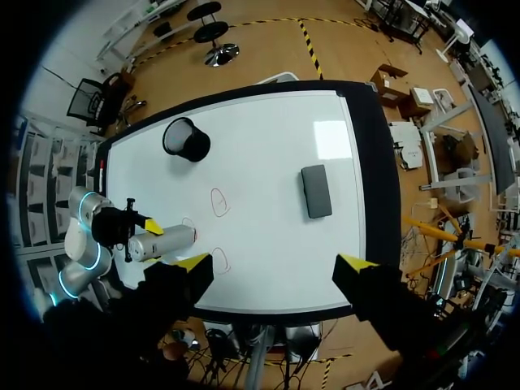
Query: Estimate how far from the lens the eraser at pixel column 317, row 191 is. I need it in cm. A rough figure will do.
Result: 35 centimetres
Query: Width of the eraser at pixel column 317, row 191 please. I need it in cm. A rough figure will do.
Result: 5 centimetres
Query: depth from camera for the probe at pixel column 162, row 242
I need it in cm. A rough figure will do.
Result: 27 centimetres
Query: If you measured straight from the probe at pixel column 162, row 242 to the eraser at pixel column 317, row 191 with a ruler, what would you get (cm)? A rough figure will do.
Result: 33 centimetres
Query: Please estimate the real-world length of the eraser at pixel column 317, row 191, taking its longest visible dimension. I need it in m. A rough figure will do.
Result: 0.11 metres
